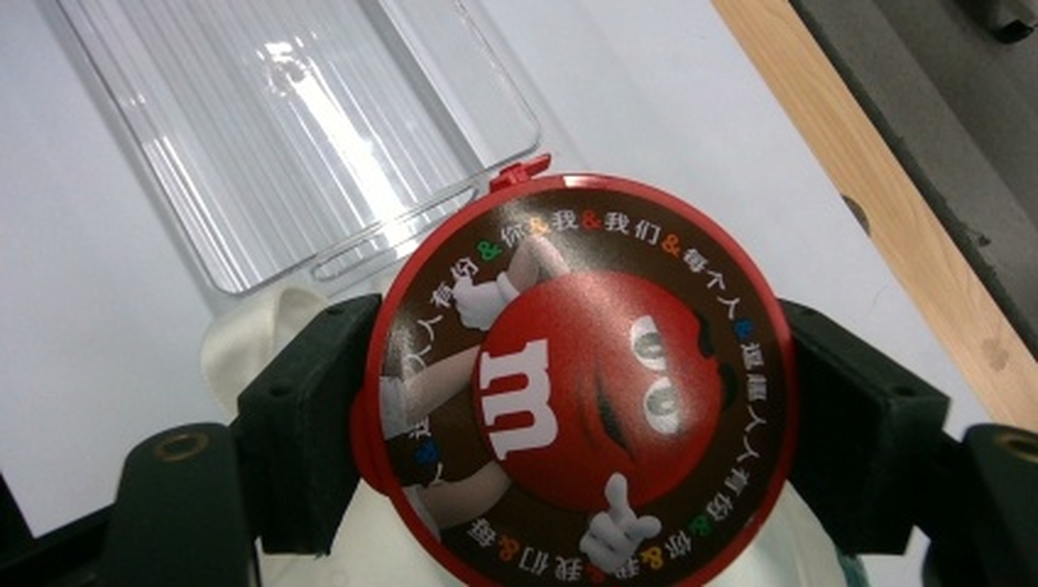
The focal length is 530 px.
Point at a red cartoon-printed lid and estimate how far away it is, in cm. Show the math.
Position in the image: (574, 409)
Edges: (368, 371), (791, 371)
Size in pixels = 791 - 368 = 423 px
Physical size ≈ 6.1 cm
Distance from the camera = focal length × physical size / size in pixels = 530 × 6.1 / 423 = 7.6 cm
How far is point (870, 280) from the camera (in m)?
0.37
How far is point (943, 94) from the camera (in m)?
1.32
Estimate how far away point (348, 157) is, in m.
0.30
